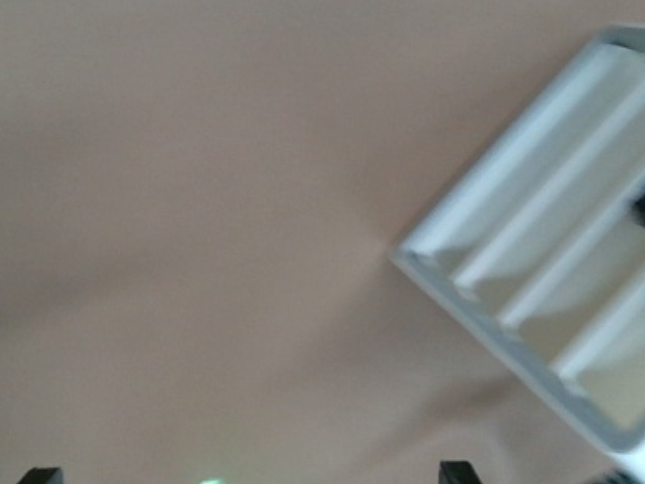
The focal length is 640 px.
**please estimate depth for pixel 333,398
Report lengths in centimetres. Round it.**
65 cm

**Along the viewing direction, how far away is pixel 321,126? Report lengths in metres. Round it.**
0.52 m

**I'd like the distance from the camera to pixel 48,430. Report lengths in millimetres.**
550 mm

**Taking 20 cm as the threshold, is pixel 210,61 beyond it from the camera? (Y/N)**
Y

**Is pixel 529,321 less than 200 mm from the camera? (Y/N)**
N

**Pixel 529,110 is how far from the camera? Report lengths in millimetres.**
572 mm

